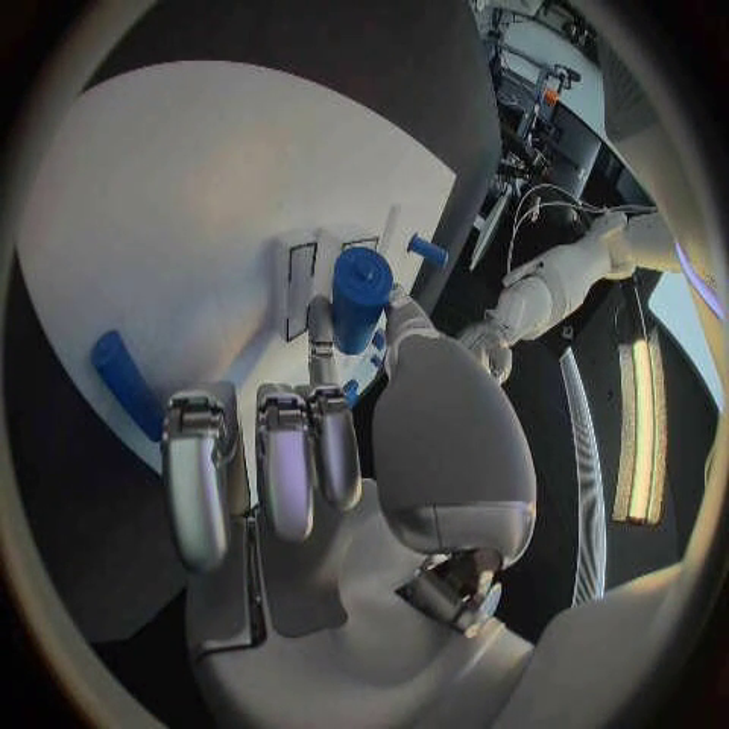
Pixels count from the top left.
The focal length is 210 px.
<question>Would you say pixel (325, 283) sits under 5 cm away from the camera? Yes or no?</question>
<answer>No.</answer>
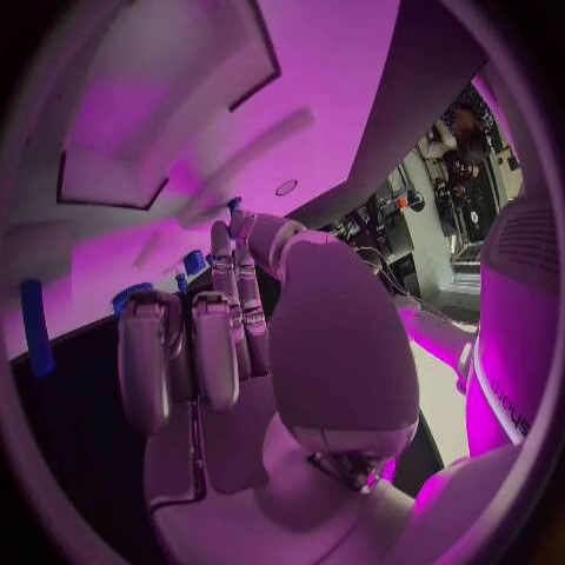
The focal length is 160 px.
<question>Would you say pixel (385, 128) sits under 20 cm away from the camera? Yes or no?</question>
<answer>Yes.</answer>
